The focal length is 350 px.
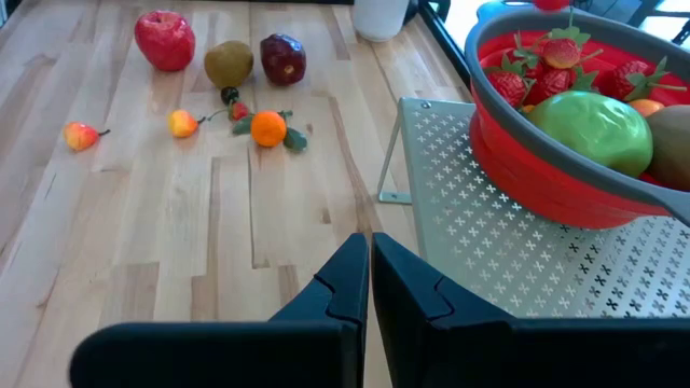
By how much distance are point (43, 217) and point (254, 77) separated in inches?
12.55

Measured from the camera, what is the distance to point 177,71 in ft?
1.704

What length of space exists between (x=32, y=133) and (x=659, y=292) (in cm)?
62.0

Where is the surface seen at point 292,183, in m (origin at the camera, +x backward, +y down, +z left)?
(-0.416, -0.012, 0.058)

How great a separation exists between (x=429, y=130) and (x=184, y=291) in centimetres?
26.5

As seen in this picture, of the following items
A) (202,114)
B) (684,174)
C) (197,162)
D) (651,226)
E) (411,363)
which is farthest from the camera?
(202,114)

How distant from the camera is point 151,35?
47.2 centimetres

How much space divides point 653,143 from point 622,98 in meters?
0.066

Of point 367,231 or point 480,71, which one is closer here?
point 480,71

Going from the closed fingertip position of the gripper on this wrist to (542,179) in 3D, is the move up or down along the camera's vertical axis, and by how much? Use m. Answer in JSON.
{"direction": "up", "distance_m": 0.027}

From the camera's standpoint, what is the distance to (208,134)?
44.9cm

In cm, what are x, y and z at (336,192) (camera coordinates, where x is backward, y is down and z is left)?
(-41.7, -0.2, 0.6)

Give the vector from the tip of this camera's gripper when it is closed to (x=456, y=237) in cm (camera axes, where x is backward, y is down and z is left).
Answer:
(-12.4, 1.1, -6.6)

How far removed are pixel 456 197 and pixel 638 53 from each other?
19.6cm

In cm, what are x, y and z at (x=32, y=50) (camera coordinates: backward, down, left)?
(-51.3, -21.2, 45.5)

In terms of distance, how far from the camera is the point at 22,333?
28.8 cm

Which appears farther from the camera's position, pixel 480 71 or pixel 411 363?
pixel 480 71

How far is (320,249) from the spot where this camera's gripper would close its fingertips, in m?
0.264

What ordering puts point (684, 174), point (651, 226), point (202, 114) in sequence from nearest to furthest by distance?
point (684, 174)
point (651, 226)
point (202, 114)

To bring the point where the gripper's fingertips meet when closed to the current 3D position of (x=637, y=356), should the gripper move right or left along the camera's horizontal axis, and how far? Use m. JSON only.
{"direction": "right", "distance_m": 0.020}

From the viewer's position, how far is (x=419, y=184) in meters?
0.260

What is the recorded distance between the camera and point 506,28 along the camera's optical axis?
27.0 centimetres

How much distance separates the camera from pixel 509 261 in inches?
8.86

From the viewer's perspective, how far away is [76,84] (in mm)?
478

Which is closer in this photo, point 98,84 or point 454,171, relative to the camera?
point 454,171

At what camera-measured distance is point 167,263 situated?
0.339 meters

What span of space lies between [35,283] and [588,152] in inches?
17.59
